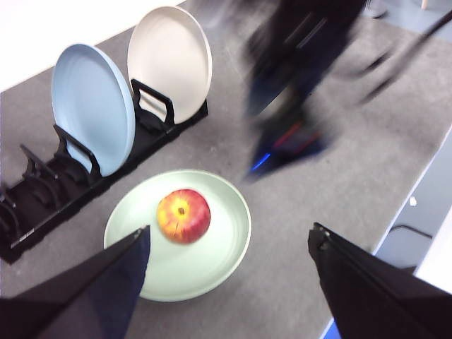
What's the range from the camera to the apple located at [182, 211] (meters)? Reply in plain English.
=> From the lens, the apple located at [182, 211] is about 0.418 meters away.
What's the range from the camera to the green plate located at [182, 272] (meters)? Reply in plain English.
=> From the lens, the green plate located at [182, 272] is about 0.419 meters away.
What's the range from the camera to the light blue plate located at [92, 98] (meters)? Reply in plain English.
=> From the lens, the light blue plate located at [92, 98] is about 0.508 meters away.
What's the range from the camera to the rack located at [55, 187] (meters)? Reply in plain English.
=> From the lens, the rack located at [55, 187] is about 0.497 meters away.
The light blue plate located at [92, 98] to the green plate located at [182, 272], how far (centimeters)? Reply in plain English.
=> The vector from the light blue plate located at [92, 98] to the green plate located at [182, 272] has a length of 30.5 centimeters.
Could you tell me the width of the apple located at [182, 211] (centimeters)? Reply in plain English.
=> To fit around the apple located at [182, 211], the fingers should spread 6.8 centimeters.
